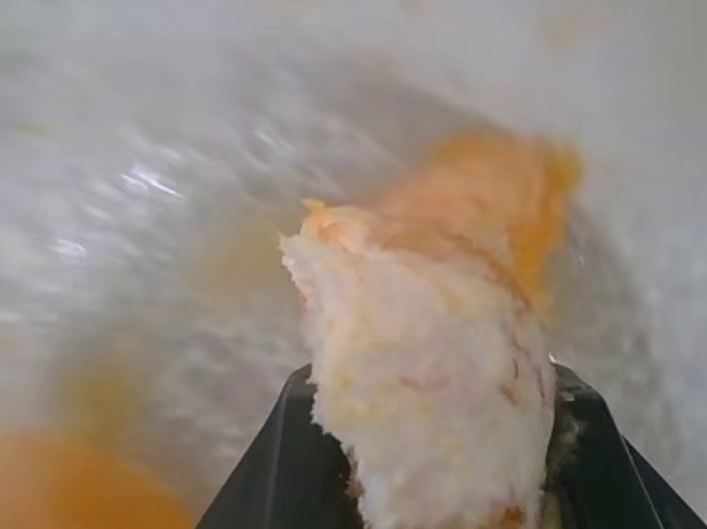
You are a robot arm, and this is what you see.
> What is the distance between the camera and the spot at [193, 320]? Reply in plain English.
From the lens, the spot at [193, 320] is about 13.8 cm away.
> Roughly how far is the spot at [388, 370] from the orange segment located at [435, 425] in the actual scene? Reply in plain English.
Taking depth into account, the spot at [388, 370] and the orange segment located at [435, 425] are 0.6 cm apart.
> Estimate how far from the lens the orange segment located at [435, 425] is. Reply in plain English.
The camera sees the orange segment located at [435, 425] at a depth of 6.3 cm.
> How far back from the lens is the spot at [466, 244]? Reply in plain English.
In camera coordinates, the spot at [466, 244] has a depth of 7.9 cm.
> Not the pixel distance, the real one: how far is the spot at [364, 270] from the spot at [466, 244]? Reply in plain English.
A string stretched from the spot at [364, 270] to the spot at [466, 244] would measure 1.3 cm.
> Estimate depth: the spot at [112, 307]. Reply in plain English.
The spot at [112, 307] lies at roughly 13.8 cm from the camera.
> From this vantage point, how far off is the spot at [262, 457]? Reply in plain English.
In camera coordinates, the spot at [262, 457] has a depth of 7.0 cm.
